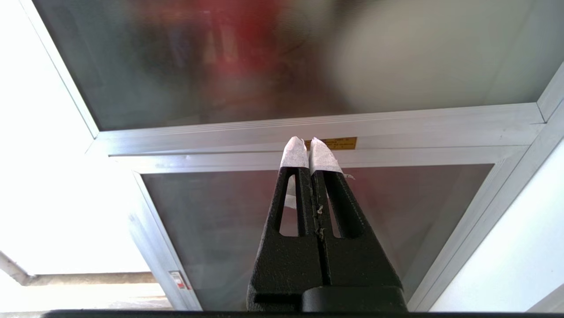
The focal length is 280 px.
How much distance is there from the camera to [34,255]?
3.110ft

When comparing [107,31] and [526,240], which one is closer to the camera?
[107,31]

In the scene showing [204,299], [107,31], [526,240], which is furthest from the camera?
[204,299]

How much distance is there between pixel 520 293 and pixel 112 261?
1121 millimetres

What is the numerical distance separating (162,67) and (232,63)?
82 millimetres

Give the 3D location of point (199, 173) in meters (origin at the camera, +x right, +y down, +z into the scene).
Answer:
(-0.123, 0.021, 0.417)

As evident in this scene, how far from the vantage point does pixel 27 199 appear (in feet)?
2.507

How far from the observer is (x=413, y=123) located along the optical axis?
0.372m

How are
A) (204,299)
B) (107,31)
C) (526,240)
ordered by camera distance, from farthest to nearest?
(204,299) > (526,240) > (107,31)

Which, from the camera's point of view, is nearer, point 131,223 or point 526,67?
point 526,67

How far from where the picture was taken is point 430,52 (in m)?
0.336

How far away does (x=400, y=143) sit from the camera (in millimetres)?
389

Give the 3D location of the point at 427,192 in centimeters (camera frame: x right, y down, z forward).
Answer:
(23.4, 5.4, 46.0)

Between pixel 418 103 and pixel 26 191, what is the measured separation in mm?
952

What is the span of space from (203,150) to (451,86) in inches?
13.12

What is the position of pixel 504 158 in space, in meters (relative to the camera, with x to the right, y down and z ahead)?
(0.323, -0.002, 0.412)

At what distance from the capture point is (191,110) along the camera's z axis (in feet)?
1.207

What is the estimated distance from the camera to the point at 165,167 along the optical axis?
409 millimetres

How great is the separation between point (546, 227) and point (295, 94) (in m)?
0.424

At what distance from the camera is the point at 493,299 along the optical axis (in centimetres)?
52.9

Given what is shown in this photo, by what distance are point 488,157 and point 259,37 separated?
0.364 meters

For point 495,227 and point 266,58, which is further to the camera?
point 495,227

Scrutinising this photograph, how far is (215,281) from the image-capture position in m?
0.637
